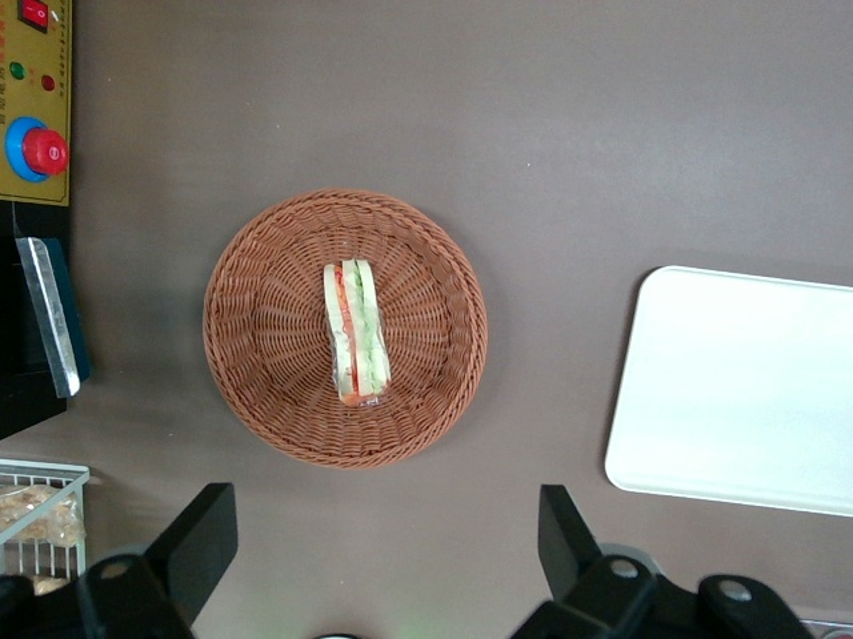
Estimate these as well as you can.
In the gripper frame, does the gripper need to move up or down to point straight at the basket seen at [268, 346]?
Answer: down
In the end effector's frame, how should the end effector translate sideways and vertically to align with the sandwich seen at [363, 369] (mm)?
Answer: left 47 millimetres, down 38 millimetres
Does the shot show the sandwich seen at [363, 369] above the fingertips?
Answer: yes
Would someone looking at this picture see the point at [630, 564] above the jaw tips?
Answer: no
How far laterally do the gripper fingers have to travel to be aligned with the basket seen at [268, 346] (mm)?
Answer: left 166 millimetres
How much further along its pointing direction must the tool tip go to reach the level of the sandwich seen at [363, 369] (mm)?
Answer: 305 millimetres
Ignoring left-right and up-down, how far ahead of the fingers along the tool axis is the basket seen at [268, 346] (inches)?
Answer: 16.3 inches
